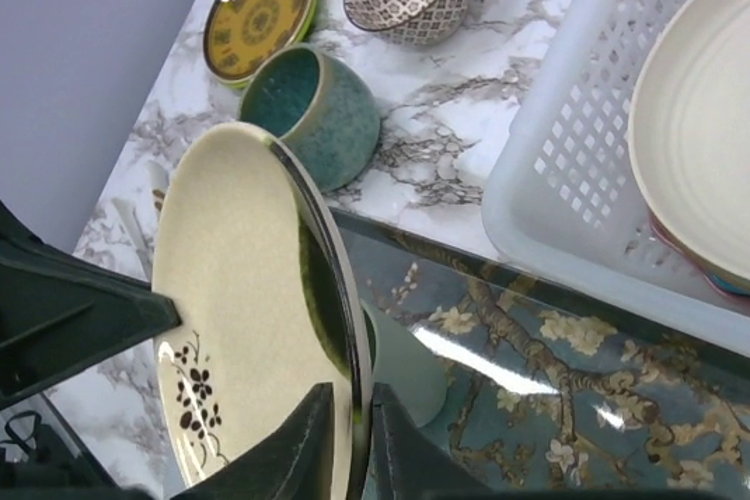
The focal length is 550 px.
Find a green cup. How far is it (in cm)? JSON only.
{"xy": [325, 93], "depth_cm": 40.3}
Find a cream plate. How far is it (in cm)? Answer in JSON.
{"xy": [725, 114], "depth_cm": 27.8}
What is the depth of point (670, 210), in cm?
26.8
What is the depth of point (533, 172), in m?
0.279
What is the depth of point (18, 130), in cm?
67.1
